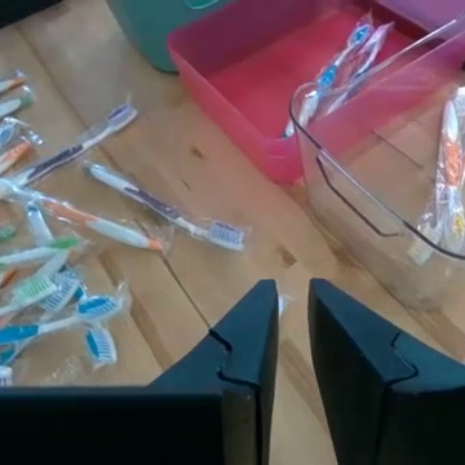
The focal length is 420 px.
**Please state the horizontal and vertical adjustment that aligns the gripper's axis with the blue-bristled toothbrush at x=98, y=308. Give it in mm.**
127 millimetres to the left, 103 millimetres down

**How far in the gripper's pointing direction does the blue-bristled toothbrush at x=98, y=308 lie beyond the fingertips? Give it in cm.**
Around 16.6 centimetres

